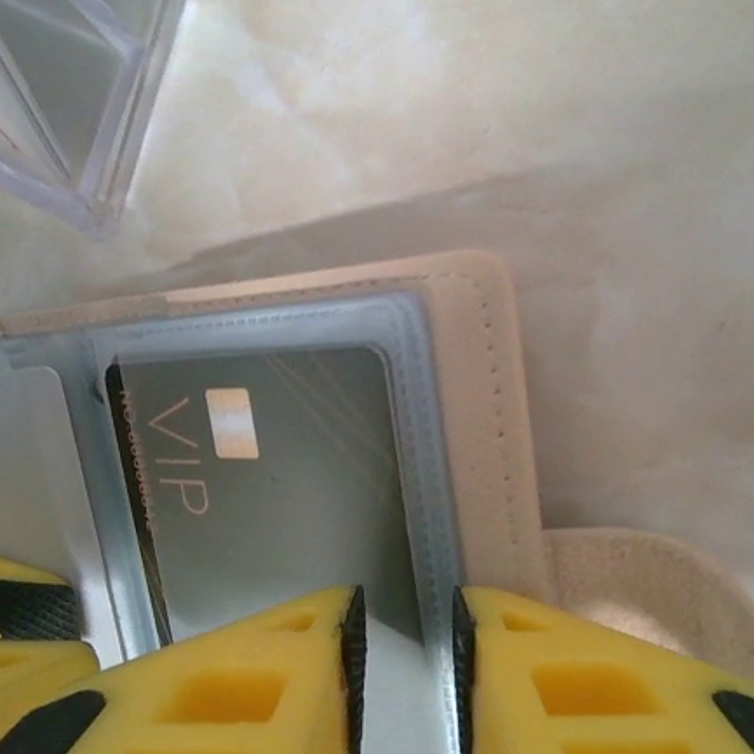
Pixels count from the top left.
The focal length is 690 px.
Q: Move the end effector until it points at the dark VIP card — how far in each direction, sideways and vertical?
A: I'd say 0.9 in to the left and 0.5 in up.
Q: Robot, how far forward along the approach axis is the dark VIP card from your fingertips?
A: Around 0.8 in forward.
